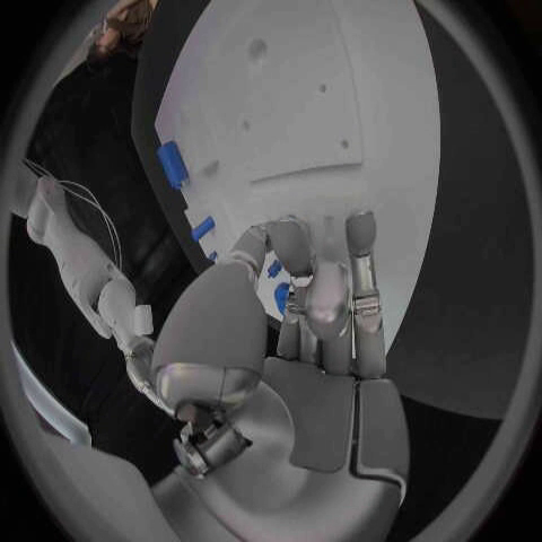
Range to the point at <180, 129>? Looking through the camera, the point at <180, 129> is about 0.147 meters away.
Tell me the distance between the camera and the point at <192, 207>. From the viewpoint of this photo, the point at <192, 207> is 0.260 meters away.
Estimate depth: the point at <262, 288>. In camera coordinates, the point at <262, 288> has a depth of 0.270 meters.
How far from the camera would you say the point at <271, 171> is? The point at <271, 171> sits 0.118 meters from the camera.
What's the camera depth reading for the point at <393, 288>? From where the picture was taken, the point at <393, 288> is about 0.110 meters away.
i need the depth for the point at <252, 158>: From the look of it, the point at <252, 158> is 0.122 meters from the camera.
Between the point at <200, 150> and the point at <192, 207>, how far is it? The real-world distance between the point at <192, 207> and the point at <200, 150> is approximately 0.142 meters.
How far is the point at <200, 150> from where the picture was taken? The depth of the point at <200, 150> is 0.139 meters.
